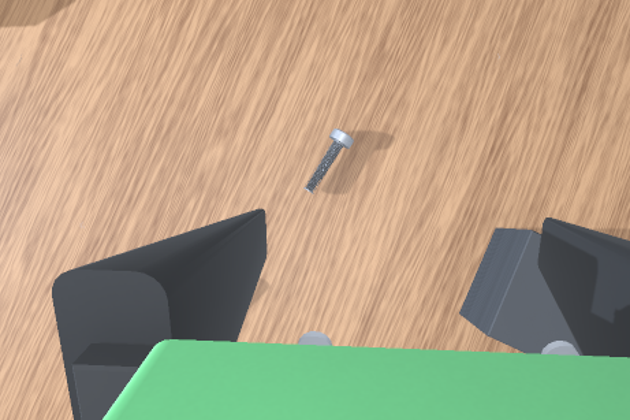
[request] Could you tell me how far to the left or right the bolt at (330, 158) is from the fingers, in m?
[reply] left: 0.036 m
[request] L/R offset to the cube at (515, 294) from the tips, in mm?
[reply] right: 67 mm
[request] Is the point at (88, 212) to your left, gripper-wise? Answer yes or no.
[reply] yes
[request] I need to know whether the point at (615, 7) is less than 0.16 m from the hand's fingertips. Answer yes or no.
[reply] no
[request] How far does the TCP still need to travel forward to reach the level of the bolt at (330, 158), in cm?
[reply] 16.7 cm
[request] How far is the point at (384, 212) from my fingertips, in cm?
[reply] 17.6 cm
